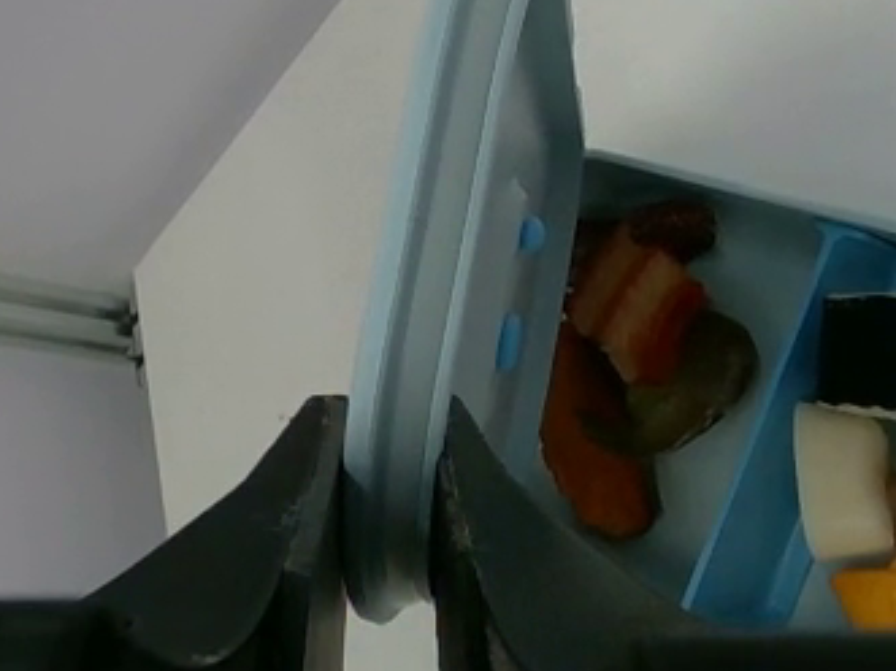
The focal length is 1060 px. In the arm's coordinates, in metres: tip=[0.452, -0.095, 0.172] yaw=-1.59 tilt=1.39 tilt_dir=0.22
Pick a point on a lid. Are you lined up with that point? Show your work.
Lid: pixel (464, 301)
Spot straight below the gripper: (842, 521)
Error right in the picture ≈ 0.032 m (as if seen from straight overhead; perspective puts the point's pixel left of the landing spot)
Error up in the picture ≈ 0.005 m
Picture right, in the arm's axes = (cos(yaw), sin(yaw)) = (cos(-1.59), sin(-1.59)) = (-0.019, -1.000)
Picture up, in the arm's axes = (-sin(yaw), cos(yaw)) = (1.000, -0.019)
Move = error right · picture right + error up · picture up = 0.032 · (-0.019, -1.000) + 0.005 · (1.000, -0.019) = (0.004, -0.032) m
Target = tip + move = (0.452, -0.095) + (0.004, -0.032) = (0.456, -0.127) m
Length of the move = √(0.004² + (-0.032)²) = 0.032 m
Lined up (within 0.02 m)? 0.032 ≥ 0.02, so no
